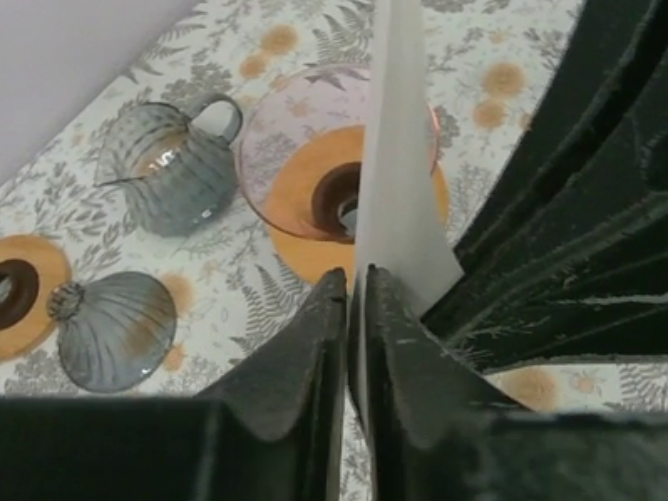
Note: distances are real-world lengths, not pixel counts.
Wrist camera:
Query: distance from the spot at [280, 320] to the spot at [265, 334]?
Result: 17 millimeters
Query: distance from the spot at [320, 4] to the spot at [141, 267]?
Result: 333 millimeters
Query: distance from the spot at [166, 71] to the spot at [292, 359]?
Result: 661 millimeters
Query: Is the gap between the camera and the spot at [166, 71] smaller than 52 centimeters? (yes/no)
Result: no
